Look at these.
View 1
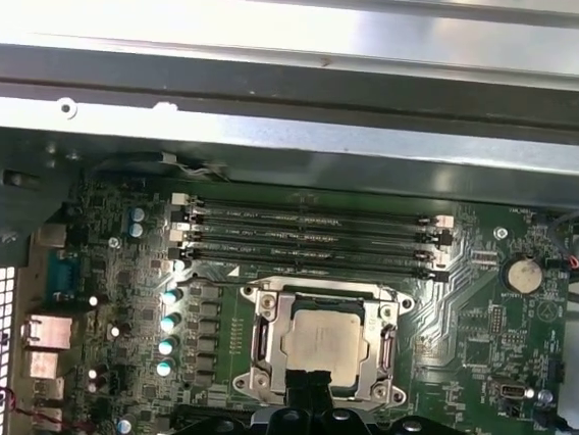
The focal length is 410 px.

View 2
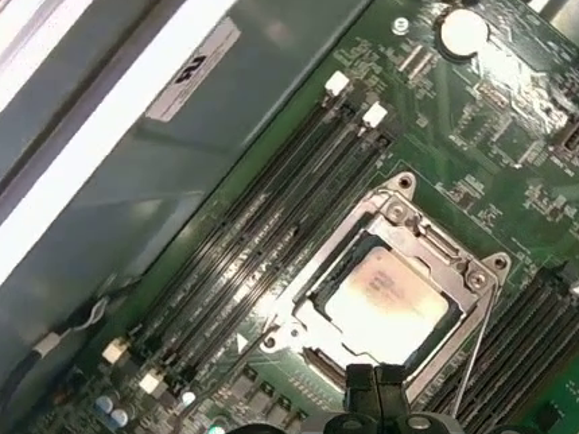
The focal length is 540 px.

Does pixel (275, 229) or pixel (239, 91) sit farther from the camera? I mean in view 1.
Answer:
pixel (275, 229)
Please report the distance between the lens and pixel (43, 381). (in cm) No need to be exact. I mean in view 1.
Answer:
22 cm
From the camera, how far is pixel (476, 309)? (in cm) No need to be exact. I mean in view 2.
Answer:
23 cm
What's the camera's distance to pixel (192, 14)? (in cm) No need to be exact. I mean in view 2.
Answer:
9 cm
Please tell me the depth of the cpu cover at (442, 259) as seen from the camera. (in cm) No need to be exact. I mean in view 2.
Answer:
23 cm
